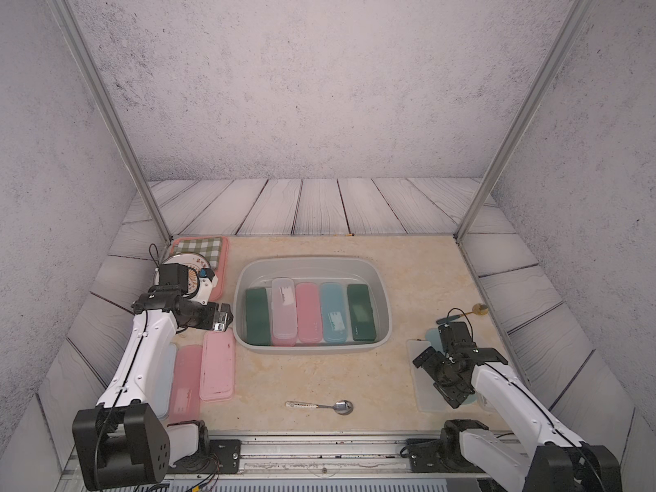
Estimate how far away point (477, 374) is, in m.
0.575
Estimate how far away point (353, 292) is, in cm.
104.9
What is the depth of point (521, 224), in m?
0.939
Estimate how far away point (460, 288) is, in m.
1.075
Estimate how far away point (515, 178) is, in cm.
96.2
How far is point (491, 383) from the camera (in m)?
0.545
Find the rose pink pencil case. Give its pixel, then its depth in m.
(184, 399), 0.824 m
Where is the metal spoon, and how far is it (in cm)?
(343, 407), 80.2 cm
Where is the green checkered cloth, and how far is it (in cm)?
(210, 249), 117.5 cm
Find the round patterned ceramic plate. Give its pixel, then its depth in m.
(193, 262), 1.121 m
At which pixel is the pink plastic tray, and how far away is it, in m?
(224, 242), 1.208 m
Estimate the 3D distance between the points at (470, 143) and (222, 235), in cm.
93.7
